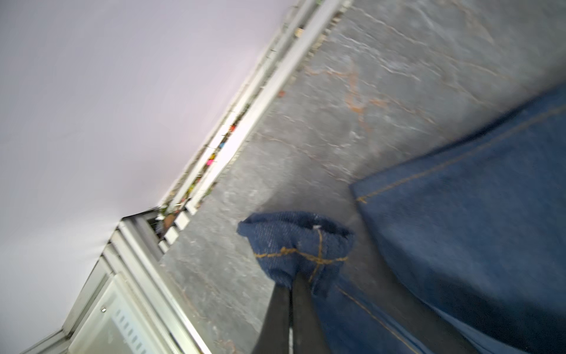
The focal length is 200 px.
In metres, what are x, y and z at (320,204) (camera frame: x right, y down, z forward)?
(0.032, 0.025, 0.179)

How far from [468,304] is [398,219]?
0.07 m

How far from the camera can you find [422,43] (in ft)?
0.47

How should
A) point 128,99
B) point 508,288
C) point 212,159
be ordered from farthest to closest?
point 212,159 → point 128,99 → point 508,288

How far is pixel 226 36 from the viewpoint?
0.19 meters

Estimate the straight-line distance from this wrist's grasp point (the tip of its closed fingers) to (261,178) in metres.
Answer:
0.12

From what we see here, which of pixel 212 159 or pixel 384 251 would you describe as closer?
pixel 384 251

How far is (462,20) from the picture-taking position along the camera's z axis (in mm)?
133

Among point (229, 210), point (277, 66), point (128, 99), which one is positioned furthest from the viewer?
point (277, 66)

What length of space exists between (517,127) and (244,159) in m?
0.21

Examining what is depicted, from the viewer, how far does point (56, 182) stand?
17.6 centimetres

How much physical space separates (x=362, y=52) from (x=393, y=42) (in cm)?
2.2

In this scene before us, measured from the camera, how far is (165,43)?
0.513 ft

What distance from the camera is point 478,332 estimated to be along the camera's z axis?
5.04 inches

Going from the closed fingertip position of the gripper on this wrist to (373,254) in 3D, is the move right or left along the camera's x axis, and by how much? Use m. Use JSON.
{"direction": "right", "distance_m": 0.075}

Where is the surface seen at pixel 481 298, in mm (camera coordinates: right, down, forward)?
(141, 83, 142)

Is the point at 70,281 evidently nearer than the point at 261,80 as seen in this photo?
No

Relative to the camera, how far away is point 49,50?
11.7 centimetres

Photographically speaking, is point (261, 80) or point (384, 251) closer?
point (384, 251)

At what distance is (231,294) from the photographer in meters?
0.22

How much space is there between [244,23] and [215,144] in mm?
138

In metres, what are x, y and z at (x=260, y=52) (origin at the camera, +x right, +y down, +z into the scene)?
(-0.029, -0.133, 0.231)

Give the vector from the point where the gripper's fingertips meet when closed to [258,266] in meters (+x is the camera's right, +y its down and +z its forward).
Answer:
(-0.027, 0.039, 0.114)

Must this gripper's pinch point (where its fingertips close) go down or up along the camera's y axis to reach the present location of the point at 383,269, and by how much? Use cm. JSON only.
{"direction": "down", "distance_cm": 2.3}

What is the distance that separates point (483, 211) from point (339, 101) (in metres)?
0.13

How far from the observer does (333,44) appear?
16.3cm

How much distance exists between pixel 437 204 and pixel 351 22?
146mm
